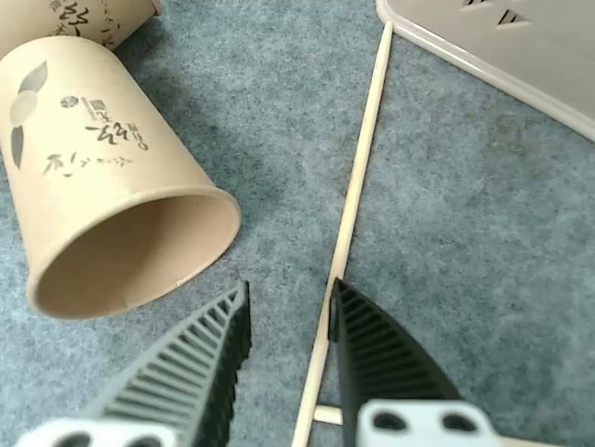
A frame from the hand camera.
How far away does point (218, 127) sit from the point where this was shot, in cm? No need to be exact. 17 centimeters
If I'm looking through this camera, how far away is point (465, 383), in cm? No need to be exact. 15 centimeters
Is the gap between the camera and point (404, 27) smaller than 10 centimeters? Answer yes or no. no
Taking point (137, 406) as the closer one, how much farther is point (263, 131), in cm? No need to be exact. 8 centimeters
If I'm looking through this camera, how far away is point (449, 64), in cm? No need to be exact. 16 centimeters
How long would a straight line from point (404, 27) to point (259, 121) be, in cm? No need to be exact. 7 centimeters
